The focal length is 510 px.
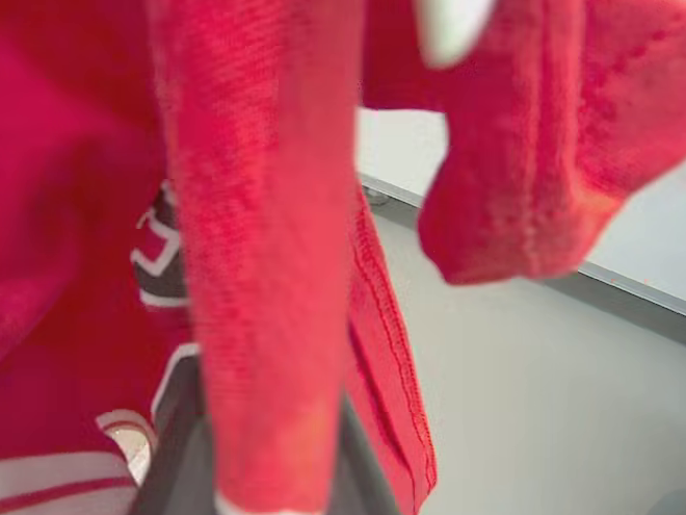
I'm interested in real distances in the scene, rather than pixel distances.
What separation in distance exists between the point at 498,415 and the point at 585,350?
0.152 meters

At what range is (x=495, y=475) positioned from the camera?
57.3 cm

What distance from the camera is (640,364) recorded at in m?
0.675

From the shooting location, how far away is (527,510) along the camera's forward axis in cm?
55.4

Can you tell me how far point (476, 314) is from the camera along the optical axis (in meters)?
0.721

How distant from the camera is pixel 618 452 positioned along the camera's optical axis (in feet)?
1.996

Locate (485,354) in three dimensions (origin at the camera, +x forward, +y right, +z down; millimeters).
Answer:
(678, 173, 119)

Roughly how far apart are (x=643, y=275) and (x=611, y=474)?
227 millimetres

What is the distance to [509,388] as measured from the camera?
643 millimetres

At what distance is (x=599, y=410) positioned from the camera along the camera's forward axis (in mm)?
635

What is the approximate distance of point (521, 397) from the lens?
25.00 inches

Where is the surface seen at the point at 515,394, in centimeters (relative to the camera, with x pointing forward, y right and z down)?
(63.8, 19.4, 15.8)

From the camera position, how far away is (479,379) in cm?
64.6

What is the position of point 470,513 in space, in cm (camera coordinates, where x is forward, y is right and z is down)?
(54.3, 12.4, 25.5)
